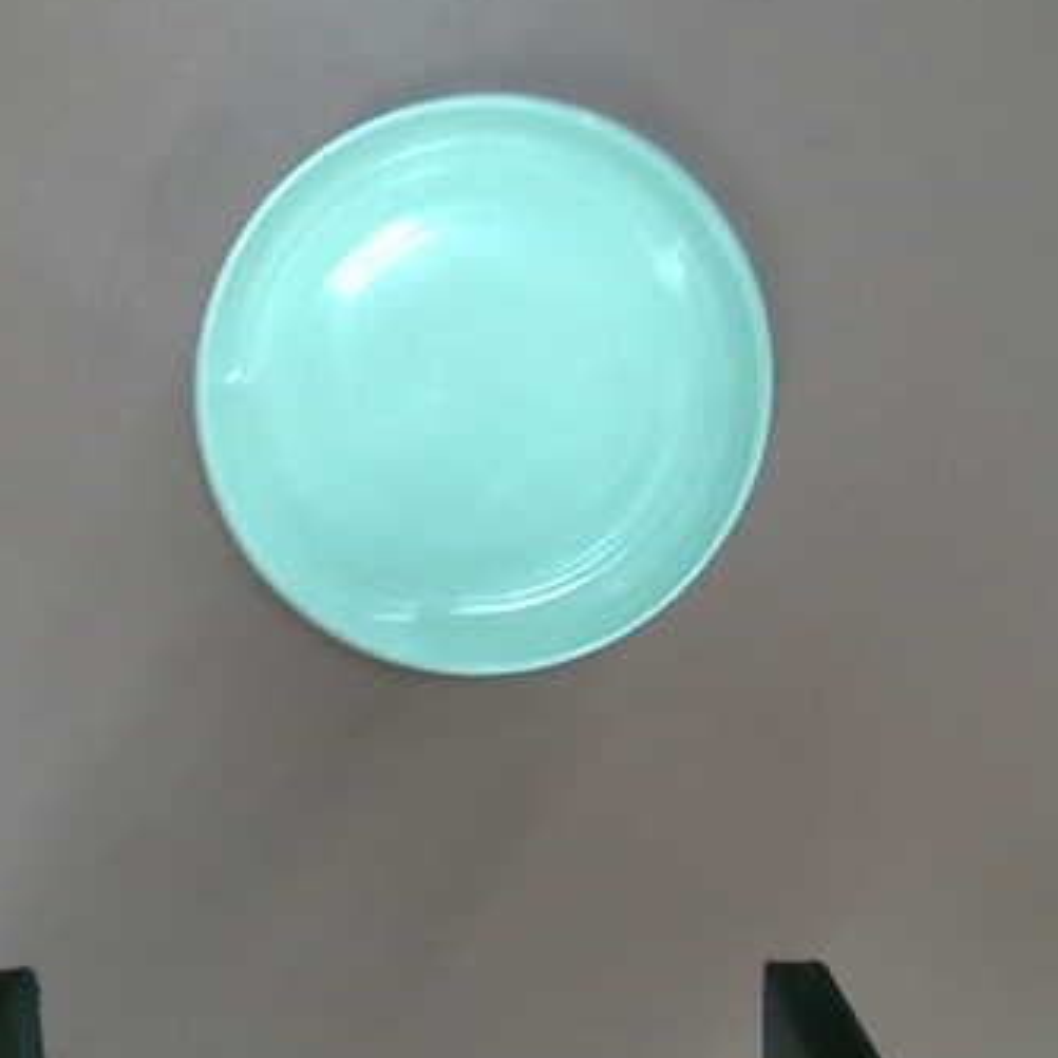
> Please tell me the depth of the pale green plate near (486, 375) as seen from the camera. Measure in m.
About 0.443 meters.
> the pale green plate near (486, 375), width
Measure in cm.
About 19.8 centimeters.
